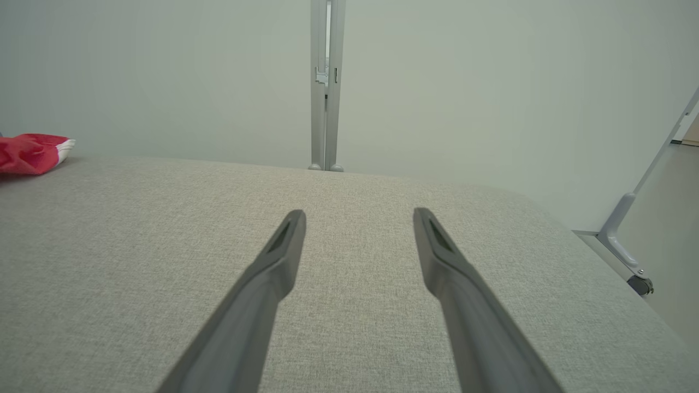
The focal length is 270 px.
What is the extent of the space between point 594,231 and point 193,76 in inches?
51.96

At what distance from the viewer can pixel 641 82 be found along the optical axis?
658 millimetres

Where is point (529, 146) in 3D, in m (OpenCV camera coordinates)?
(0.511, -0.141, 0.758)

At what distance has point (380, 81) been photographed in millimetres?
689

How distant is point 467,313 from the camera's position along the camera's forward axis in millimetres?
67

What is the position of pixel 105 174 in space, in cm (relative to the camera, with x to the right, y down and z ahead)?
(-36.5, -3.2, 39.2)

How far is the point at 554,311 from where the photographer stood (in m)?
0.245

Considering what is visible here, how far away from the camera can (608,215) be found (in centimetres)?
85.8

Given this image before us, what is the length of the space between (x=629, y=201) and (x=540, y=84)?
0.497m

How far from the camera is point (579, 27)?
2.001 feet

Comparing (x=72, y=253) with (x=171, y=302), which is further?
(x=72, y=253)

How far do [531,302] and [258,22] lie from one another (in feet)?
2.431

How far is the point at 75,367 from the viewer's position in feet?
0.568

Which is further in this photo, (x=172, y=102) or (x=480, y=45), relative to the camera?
(x=172, y=102)

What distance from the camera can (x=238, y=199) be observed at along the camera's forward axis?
35.5 cm

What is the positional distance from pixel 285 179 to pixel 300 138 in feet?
1.201

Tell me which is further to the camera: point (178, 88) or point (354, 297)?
point (178, 88)
